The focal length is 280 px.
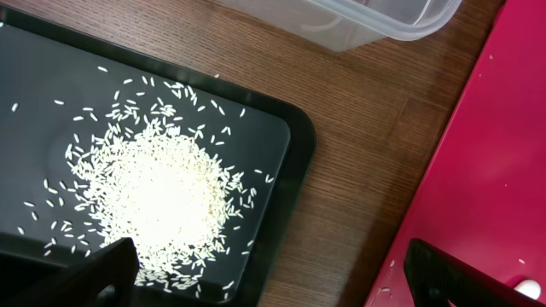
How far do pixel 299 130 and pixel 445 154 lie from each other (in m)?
0.127

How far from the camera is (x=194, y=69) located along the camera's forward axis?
0.661 feet

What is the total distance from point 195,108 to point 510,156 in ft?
0.870

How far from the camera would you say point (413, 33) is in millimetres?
113

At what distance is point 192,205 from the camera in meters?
0.216

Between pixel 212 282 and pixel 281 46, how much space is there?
197 mm

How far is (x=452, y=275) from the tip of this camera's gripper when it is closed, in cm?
5.3

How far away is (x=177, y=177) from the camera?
211mm

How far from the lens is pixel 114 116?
199 mm

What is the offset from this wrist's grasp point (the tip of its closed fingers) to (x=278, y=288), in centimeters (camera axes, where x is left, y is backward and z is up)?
(-0.6, -14.5, -8.3)

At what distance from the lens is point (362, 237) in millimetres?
238

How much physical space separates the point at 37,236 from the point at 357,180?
0.253 meters

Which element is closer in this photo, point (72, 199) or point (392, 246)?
point (72, 199)

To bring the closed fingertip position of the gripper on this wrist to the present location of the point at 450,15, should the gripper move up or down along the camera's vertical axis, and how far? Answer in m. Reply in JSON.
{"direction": "up", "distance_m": 0.090}

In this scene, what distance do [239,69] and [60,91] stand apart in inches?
4.96

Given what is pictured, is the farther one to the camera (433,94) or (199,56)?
(433,94)

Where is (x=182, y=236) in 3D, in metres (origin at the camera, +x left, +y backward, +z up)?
(0.072, -0.220, -0.065)

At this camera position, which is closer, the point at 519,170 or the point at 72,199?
the point at 72,199

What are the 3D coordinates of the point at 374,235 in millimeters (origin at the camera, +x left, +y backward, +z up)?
(-87, -239, -70)

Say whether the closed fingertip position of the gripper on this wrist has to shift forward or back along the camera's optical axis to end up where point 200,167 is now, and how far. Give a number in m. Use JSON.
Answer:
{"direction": "forward", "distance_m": 0.116}

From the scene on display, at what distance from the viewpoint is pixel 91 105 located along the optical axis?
0.642ft

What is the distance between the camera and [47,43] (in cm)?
18.6

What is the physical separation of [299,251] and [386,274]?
0.084m

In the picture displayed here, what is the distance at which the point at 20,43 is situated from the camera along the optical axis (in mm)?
185

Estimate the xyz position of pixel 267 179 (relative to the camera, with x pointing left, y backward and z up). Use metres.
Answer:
(0.005, -0.218, -0.020)
